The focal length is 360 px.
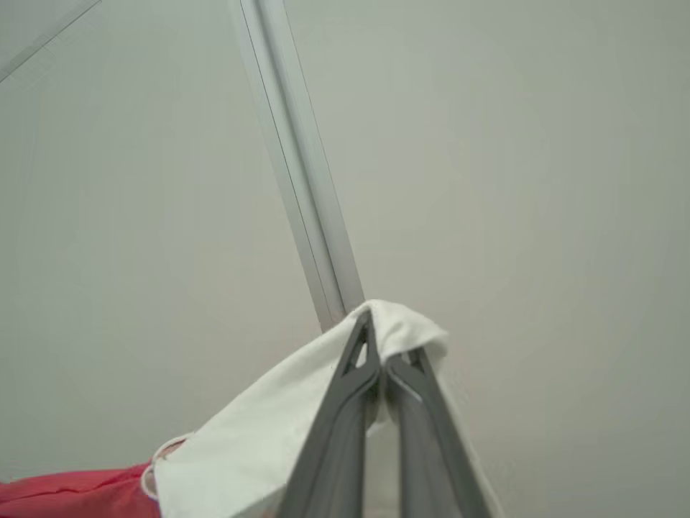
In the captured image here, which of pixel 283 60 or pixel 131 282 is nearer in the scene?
pixel 283 60

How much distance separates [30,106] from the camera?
1.985 feet

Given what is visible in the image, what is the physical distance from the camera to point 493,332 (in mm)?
388

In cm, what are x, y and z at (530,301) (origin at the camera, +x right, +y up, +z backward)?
(20.1, -4.7, -37.0)

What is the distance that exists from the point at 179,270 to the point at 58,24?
1.398ft

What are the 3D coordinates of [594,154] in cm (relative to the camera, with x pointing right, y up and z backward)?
(25.0, 10.6, -33.3)

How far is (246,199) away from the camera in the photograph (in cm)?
49.0

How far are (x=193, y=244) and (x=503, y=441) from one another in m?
0.482

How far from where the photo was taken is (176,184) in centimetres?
52.5

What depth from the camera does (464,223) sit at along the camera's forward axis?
1.277 feet

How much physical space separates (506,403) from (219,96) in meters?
0.526

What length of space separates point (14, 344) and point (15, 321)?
1.92 inches

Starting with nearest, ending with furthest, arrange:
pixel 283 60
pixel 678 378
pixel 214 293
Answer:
pixel 678 378, pixel 283 60, pixel 214 293

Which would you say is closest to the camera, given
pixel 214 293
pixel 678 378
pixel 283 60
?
pixel 678 378

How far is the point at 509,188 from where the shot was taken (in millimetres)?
367

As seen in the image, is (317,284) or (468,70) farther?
(317,284)

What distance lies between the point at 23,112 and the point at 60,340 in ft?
1.287

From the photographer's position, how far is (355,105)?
1.389 ft

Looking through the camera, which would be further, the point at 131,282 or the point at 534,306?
the point at 131,282

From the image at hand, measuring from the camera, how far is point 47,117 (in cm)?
59.4

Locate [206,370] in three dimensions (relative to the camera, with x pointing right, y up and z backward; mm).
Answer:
(-206, -166, -546)

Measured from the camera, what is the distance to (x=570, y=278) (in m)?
0.352

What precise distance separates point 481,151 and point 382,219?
13.5 centimetres
